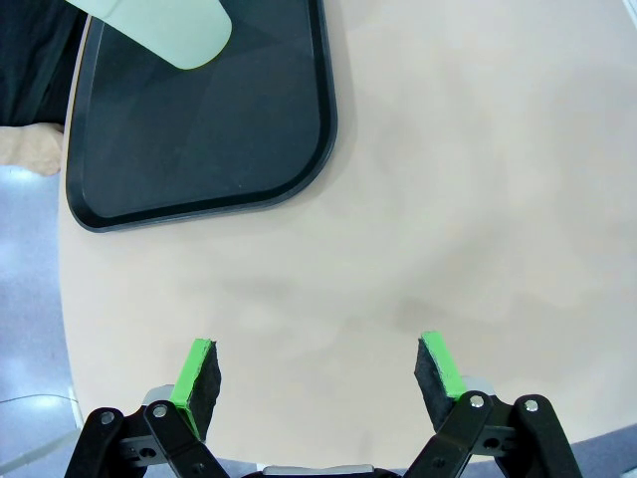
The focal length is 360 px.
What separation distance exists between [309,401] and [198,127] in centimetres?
22.7

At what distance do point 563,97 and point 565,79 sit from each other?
0.017 metres

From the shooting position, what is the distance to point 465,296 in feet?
0.734

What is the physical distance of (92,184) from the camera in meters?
0.293

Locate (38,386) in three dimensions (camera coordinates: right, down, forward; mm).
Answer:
(-1561, 792, 1463)

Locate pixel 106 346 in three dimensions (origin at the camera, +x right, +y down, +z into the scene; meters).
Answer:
(-0.196, 0.094, 0.287)

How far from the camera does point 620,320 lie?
0.195 meters

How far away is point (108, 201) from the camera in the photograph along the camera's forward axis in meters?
0.287

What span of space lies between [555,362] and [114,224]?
1.187ft

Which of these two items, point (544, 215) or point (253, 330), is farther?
point (253, 330)

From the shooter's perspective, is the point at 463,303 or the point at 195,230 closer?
the point at 463,303

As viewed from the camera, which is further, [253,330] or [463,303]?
[253,330]

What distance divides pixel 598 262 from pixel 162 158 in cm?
34.8

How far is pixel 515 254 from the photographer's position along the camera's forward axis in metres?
0.217

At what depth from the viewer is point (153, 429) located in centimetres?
8.0

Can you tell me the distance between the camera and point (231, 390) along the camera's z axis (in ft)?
0.847

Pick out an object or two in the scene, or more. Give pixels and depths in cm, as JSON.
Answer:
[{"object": "tumbler", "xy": [168, 31], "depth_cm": 21.3}]

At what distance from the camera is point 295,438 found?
0.246 m
